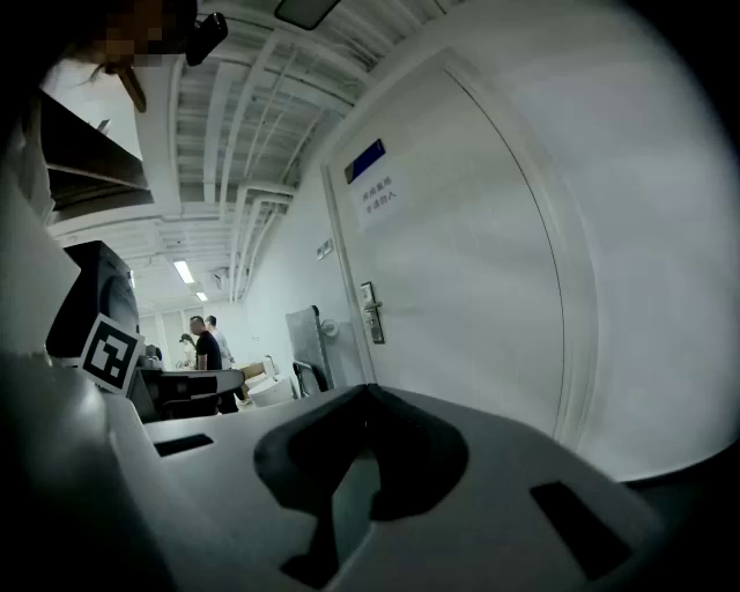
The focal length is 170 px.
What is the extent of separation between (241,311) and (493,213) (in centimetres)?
638.9

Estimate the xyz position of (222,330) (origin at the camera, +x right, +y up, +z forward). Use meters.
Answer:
(-4.582, -1.014, 4.456)

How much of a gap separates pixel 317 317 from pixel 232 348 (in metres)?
5.42

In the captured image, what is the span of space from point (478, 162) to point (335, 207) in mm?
813

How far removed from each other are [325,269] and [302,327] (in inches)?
17.87

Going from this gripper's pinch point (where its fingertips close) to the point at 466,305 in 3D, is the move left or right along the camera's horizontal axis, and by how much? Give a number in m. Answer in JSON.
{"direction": "right", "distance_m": 0.356}

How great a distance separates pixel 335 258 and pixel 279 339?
1.83m

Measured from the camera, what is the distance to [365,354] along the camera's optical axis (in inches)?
39.45

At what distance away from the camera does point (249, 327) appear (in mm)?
4494

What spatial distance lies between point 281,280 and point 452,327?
189.5cm

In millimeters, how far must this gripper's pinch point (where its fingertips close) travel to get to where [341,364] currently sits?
1250

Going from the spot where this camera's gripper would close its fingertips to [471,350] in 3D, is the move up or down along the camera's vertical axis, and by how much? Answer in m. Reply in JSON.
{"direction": "down", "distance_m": 0.146}

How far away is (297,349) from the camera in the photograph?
1.36 meters

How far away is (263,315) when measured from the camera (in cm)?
284.1

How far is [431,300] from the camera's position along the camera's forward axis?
0.67 meters

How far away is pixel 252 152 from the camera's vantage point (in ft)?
3.06

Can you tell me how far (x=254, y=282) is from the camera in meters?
3.07

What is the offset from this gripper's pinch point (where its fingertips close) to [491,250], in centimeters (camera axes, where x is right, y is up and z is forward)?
(41.1, 20.9, 39.2)

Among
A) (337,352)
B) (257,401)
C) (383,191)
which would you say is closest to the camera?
(383,191)

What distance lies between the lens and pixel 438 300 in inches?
25.77

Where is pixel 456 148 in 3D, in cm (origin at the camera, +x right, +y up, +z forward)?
(32.5, 56.1, 49.8)

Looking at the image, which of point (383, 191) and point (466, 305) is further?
point (383, 191)

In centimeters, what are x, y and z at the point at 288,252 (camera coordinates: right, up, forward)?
(-83.8, 46.5, 168.0)

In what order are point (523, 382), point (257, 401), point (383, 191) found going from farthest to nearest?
point (257, 401), point (383, 191), point (523, 382)

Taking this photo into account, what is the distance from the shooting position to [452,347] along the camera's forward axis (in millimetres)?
634

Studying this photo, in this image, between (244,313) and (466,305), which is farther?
(244,313)
